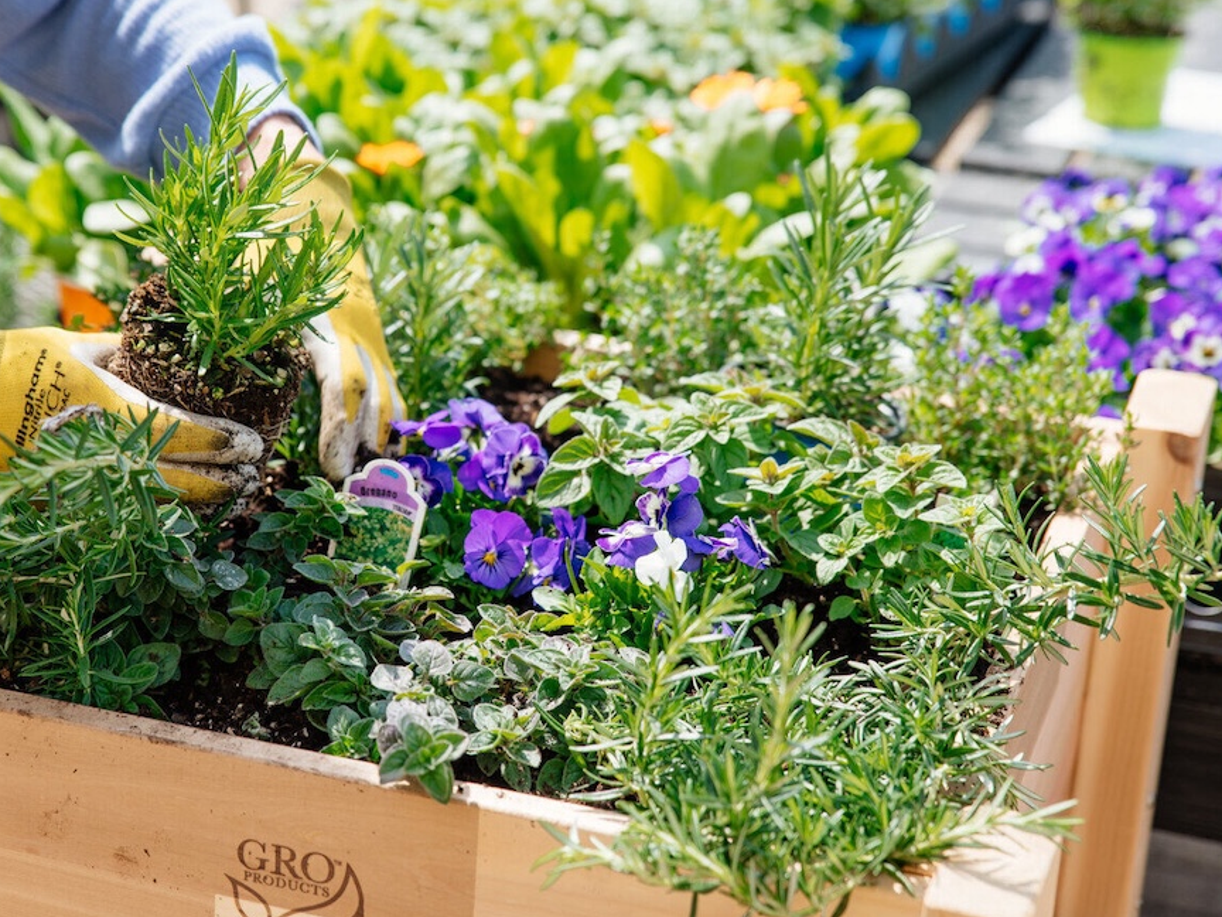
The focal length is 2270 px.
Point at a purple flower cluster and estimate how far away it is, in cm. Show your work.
Location: (560, 532)
Edge pixels: (403, 462), (767, 563)
Span in the image = √((767 - 403)² + (563 - 462)²) = 378 px
Physical span ≈ 22.0 cm
Distance = focal length × physical span / span in the image = 2270 × 22.0 / 378 = 132.1 cm
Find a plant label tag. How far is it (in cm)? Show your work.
Location: (382, 515)
Edge pixels: (375, 563), (393, 460)
Span in the image = √((393 - 375)² + (563 - 460)²) = 105 px
Physical span ≈ 6.2 cm
Distance = focal length × physical span / span in the image = 2270 × 6.2 / 105 = 134.0 cm
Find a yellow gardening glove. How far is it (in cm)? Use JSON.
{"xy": [27, 392], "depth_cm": 126.7}
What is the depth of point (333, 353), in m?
1.365
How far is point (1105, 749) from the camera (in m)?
1.532
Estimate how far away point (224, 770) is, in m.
1.166
